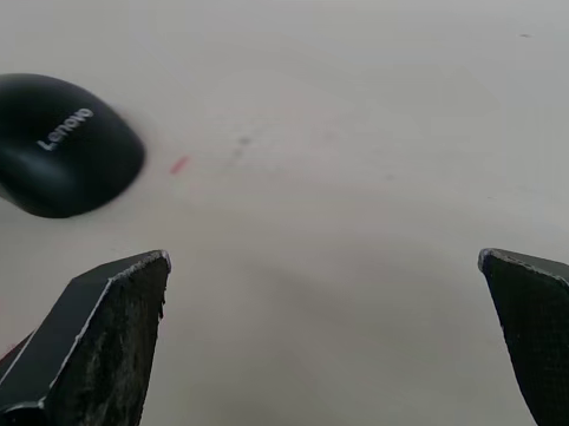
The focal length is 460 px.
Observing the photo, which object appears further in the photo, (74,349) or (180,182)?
(180,182)

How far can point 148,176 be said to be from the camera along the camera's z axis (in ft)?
0.694

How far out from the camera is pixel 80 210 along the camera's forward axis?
0.198m

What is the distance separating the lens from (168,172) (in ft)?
0.693

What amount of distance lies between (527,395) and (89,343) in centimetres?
7.7

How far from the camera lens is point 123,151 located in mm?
206

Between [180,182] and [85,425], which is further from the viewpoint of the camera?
[180,182]

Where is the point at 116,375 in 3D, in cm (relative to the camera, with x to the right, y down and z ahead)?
(-2.6, 2.5, 6.8)

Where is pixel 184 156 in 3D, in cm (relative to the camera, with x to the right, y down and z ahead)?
(-4.7, -2.7, 21.7)

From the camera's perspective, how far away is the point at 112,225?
195 mm

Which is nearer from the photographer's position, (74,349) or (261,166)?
(74,349)

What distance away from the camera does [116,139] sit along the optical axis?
0.205 metres

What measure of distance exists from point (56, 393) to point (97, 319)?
0.041 feet

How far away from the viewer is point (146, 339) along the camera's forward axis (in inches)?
3.32

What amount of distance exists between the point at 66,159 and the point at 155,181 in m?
0.038

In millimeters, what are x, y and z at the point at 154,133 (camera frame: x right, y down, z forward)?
(-65, -39, 230)

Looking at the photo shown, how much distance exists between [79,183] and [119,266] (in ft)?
0.423

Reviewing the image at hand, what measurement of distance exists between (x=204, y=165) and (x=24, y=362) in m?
0.161

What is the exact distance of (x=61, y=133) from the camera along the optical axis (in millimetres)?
193

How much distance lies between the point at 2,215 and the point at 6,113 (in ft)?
0.153

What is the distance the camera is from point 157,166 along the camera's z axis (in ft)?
0.704
